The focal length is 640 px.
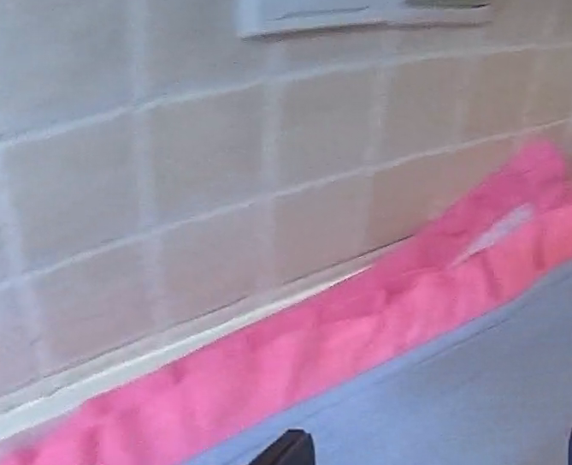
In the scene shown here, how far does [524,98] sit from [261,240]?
0.228m

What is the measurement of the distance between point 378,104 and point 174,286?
0.161 metres

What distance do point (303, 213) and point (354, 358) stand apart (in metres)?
0.097

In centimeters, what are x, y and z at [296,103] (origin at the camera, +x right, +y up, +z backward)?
(0.4, 7.1, -34.7)

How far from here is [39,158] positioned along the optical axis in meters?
0.283

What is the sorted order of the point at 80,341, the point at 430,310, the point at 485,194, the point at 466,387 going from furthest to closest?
the point at 485,194, the point at 430,310, the point at 466,387, the point at 80,341

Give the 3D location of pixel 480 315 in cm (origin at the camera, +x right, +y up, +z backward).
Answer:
(13.9, -5.9, -43.9)

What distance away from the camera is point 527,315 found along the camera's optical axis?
441 mm

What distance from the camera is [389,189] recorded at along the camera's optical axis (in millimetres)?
428

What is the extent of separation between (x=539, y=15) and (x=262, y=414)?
32.4cm

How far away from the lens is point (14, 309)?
315mm

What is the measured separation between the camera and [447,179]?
1.496ft

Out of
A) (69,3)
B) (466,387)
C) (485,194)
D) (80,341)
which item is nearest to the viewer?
(69,3)

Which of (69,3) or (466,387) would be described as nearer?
(69,3)

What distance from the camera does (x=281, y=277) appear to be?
418mm

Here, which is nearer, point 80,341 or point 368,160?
point 80,341

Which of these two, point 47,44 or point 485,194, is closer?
point 47,44

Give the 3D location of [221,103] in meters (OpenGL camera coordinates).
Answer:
(-0.035, 0.065, -0.321)

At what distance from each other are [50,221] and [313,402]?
0.187 meters

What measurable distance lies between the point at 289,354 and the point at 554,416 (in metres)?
0.174

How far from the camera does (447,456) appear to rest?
0.348 metres

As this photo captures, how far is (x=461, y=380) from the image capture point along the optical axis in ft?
1.295

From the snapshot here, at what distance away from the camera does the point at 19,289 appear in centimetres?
31.1
